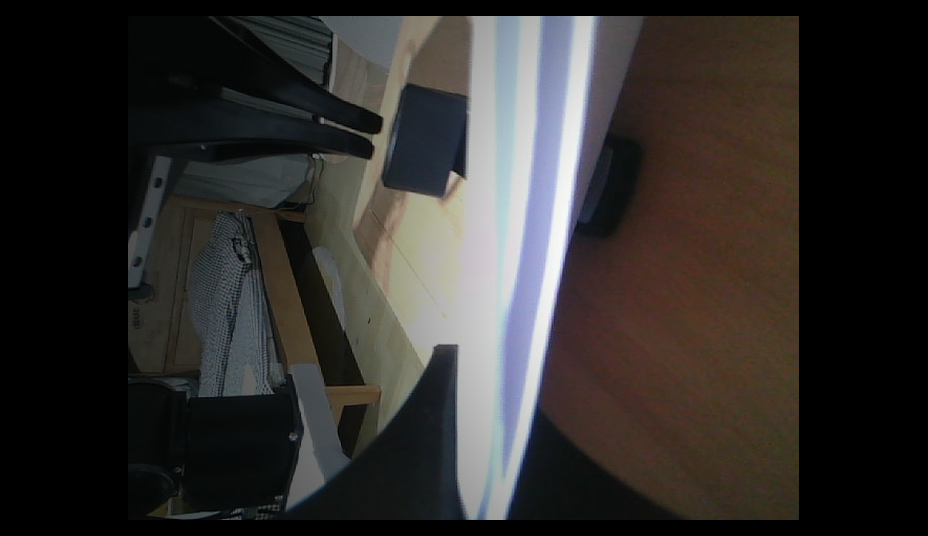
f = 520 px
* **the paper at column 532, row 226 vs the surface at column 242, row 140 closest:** paper at column 532, row 226
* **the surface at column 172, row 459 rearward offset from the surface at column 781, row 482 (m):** 0.261
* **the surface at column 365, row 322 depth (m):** 1.973
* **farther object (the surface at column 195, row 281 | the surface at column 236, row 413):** surface at column 195, row 281
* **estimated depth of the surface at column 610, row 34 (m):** 0.105
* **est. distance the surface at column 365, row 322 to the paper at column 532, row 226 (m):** 1.965
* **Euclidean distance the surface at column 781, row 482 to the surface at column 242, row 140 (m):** 0.172
